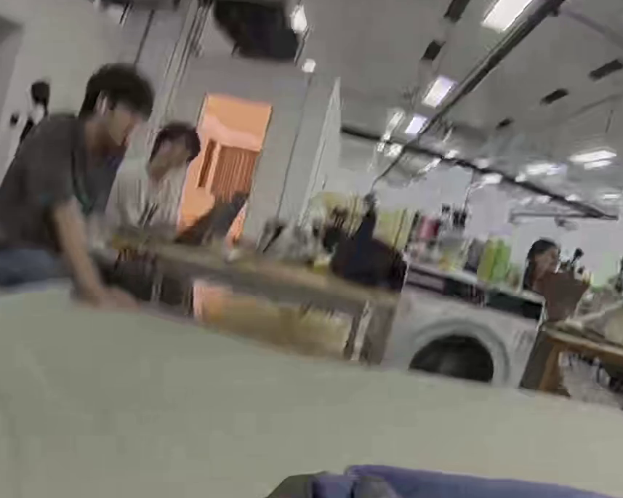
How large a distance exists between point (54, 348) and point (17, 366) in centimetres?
11.8

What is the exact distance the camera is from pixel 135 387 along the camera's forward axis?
0.67m

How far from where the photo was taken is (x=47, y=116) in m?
1.21

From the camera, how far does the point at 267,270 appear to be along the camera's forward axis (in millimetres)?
1313

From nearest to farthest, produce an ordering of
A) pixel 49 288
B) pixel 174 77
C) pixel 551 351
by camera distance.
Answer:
pixel 49 288 < pixel 551 351 < pixel 174 77

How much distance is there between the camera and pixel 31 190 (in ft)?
3.77

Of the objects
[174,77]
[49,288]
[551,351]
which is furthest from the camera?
[174,77]

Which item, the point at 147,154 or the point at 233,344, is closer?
the point at 233,344

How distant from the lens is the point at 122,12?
5.32 meters

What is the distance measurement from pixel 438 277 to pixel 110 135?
1.26 m

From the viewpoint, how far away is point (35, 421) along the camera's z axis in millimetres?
472

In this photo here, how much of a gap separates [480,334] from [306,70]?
5776 millimetres

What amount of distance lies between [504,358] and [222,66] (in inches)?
242.41

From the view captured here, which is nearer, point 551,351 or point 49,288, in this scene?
point 49,288

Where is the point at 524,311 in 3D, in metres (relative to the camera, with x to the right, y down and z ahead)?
(0.821, 0.226, 1.447)

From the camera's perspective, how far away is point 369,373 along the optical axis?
109.9 centimetres

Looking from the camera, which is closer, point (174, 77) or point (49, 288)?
point (49, 288)

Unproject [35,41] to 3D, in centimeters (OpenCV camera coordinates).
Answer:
(-317.7, -249.8, 377.4)

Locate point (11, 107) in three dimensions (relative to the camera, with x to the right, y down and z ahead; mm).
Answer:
(-3326, -1677, 3722)

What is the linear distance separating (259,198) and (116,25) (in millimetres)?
3485

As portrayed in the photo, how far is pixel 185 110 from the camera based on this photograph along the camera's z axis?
618.8cm

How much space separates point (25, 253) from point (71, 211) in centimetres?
27.6

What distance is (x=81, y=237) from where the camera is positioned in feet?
3.86
